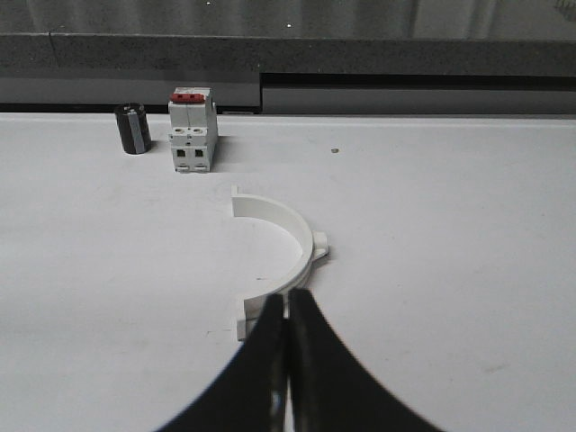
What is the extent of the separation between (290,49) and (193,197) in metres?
0.20

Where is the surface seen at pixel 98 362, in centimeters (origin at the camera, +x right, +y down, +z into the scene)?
(-11.3, 9.5, 27.1)

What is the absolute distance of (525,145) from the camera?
19.68 inches

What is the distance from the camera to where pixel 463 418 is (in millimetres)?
246

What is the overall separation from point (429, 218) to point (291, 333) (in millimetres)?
321

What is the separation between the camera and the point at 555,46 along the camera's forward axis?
48.6cm

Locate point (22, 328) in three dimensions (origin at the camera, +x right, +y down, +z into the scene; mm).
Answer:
(-171, 80, 291)

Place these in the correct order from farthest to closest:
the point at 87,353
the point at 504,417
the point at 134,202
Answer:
the point at 134,202 > the point at 87,353 > the point at 504,417

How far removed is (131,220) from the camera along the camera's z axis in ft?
1.25

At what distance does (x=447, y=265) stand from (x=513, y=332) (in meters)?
0.07

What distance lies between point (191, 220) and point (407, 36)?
316 mm

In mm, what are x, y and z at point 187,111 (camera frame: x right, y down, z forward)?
(-92, -89, 421)

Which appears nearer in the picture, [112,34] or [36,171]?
[36,171]

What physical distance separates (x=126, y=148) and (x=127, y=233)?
5.21 inches

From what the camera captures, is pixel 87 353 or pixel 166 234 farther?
pixel 166 234

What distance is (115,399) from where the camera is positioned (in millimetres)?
253

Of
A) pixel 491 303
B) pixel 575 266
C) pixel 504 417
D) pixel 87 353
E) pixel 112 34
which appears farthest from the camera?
pixel 112 34

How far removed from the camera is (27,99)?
0.55m

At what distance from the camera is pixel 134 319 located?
298 millimetres

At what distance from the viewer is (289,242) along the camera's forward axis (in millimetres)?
363

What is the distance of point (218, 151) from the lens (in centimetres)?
47.9

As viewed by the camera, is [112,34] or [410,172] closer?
[410,172]

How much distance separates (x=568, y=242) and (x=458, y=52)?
23.8cm
